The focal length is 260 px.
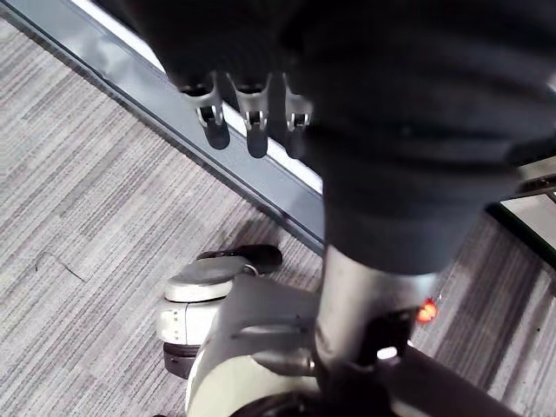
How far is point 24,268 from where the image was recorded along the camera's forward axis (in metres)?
0.510

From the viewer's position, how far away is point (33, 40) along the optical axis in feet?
1.891

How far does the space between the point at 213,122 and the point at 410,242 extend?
0.416 feet

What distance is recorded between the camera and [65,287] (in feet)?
1.704

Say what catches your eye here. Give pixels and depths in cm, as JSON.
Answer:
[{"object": "floor", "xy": [88, 217], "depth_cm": 54.5}]

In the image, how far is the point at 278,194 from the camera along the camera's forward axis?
0.477 metres

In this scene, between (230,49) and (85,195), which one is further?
(85,195)

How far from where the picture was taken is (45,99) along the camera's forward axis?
0.564 metres

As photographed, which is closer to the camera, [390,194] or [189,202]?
[390,194]

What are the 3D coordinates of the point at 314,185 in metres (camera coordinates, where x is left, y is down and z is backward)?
(-0.054, -0.058, -0.489)

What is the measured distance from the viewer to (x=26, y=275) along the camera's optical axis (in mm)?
509

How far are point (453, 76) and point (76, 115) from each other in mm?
735

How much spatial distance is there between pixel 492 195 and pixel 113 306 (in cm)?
63.9

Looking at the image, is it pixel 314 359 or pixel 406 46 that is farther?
pixel 314 359

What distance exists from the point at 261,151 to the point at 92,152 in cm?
54.7

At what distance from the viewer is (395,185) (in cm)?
6.3

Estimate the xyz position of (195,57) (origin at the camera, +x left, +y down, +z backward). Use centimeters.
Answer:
(2.7, -4.7, -7.7)

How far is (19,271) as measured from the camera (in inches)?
20.00
